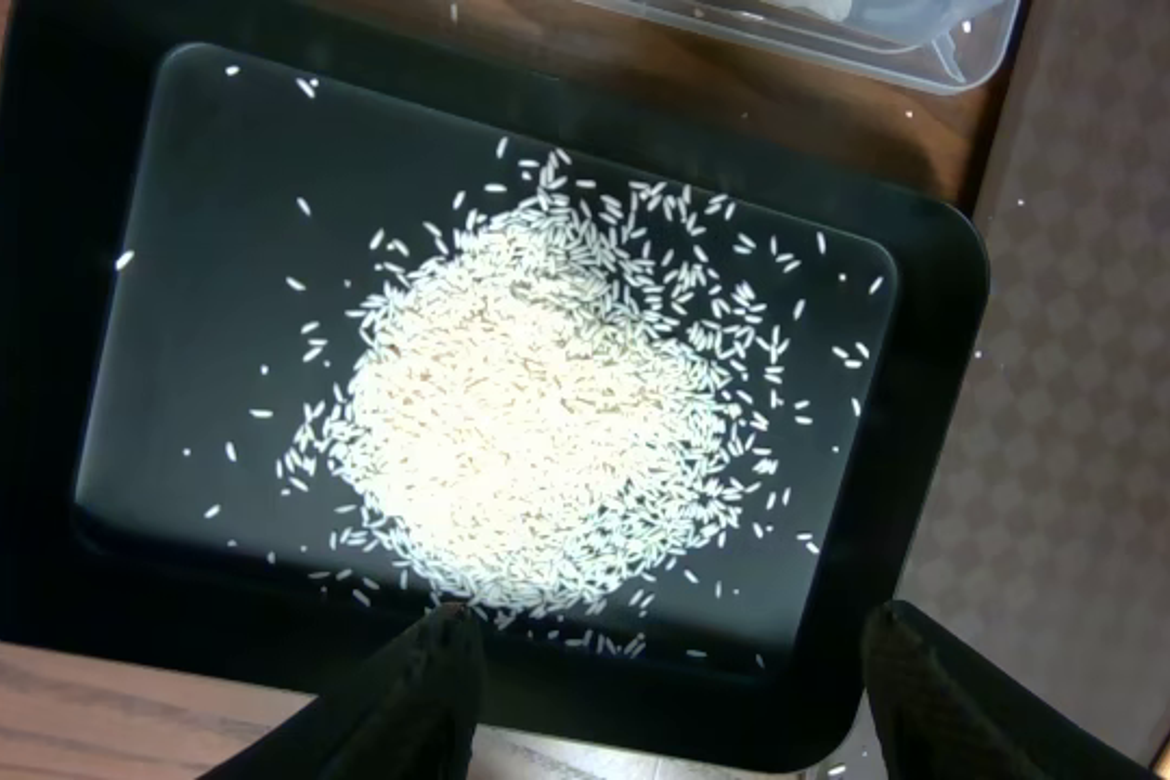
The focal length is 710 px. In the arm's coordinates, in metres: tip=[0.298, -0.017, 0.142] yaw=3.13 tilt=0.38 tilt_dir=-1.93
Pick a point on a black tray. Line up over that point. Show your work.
Black tray: pixel (72, 596)
Spot straight below the gripper: (605, 446)
Gap right in the picture ≈ -0.161 m
Gap up in the picture ≈ -0.042 m
Picture right, in the arm's axes = (cos(yaw), sin(yaw)) = (cos(3.13), sin(3.13)) = (-1.000, 0.012)
Picture up, in the arm's axes = (-sin(yaw), cos(yaw)) = (-0.012, -1.000)
Move = gap right × picture right + gap up × picture up = -0.161 × (-1.000, 0.012) + (-0.042) × (-0.012, -1.000) = (0.162, 0.040) m
Target = tip + move = (0.298, -0.017) + (0.162, 0.040) = (0.460, 0.023) m
Length of the move = √(0.162² + 0.040²) = 0.167 m
Lined up already (within 0.02 m)? 0.167 ≥ 0.02, so no
